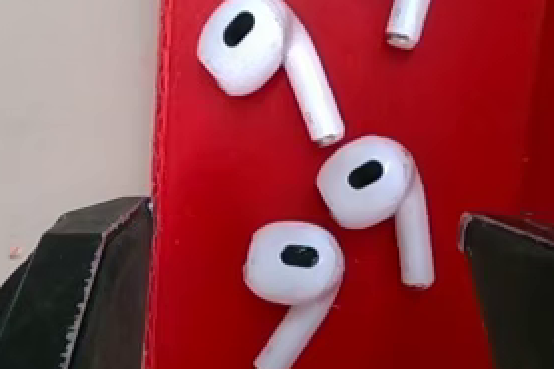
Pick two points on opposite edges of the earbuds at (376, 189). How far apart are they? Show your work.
Actual size: about 2.6 cm
Endpoints: (336, 149), (431, 244)
Size in pixels = sqrt((431 - 336)^2 + (244 - 149)^2) = 134 px
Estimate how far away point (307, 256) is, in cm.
13.8
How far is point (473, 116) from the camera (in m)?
0.148
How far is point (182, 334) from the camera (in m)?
0.151
